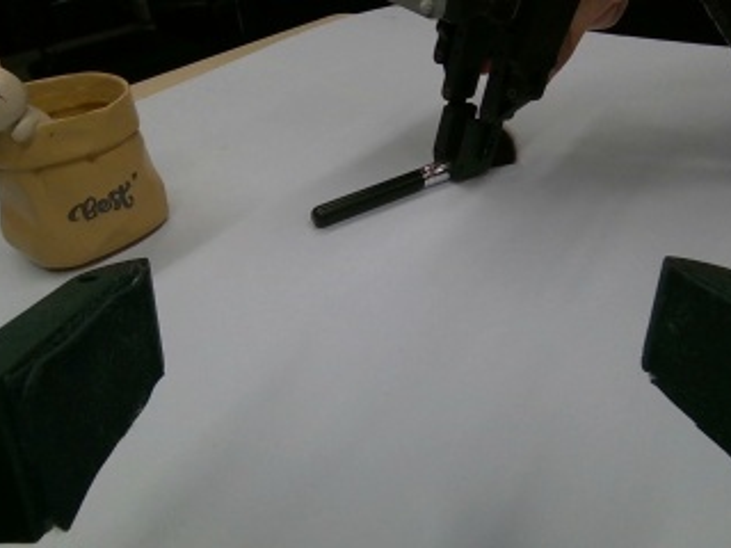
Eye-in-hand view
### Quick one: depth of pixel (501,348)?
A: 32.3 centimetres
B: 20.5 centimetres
B

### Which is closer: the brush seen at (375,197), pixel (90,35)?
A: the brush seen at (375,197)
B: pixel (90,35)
A

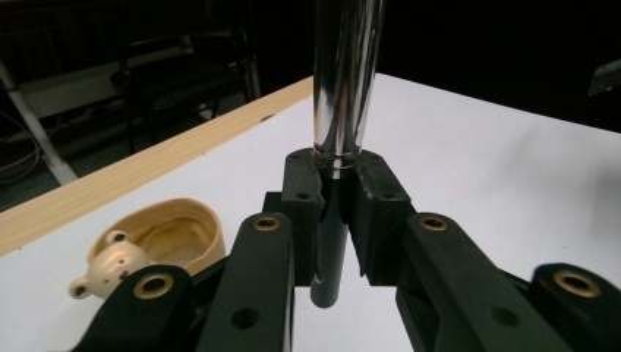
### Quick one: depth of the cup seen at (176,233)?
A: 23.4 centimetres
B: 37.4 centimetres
A

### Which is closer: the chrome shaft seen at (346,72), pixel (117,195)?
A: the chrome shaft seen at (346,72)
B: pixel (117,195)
A

